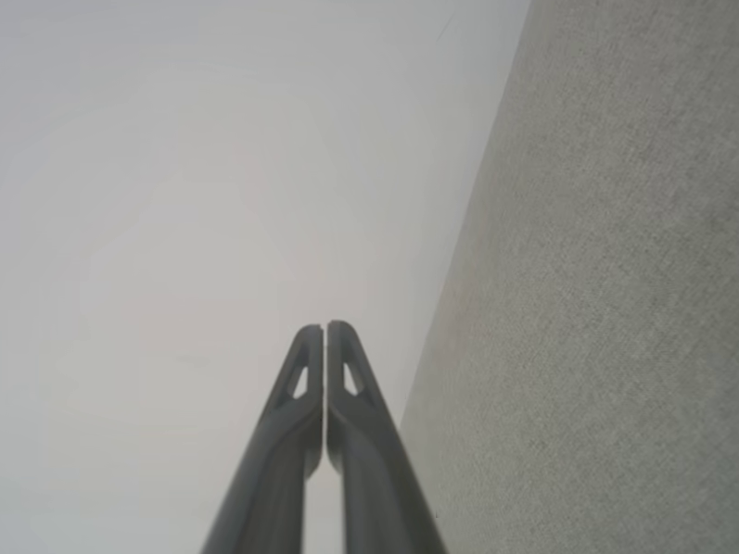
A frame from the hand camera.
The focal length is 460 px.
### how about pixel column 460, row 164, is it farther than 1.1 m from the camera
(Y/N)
N.

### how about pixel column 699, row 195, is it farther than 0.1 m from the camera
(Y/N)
Y.

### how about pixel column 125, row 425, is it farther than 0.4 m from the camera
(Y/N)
Y.

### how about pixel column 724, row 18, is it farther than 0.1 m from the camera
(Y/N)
Y.

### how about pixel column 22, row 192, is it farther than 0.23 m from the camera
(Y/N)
Y.

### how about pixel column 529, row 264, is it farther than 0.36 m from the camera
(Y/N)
N.

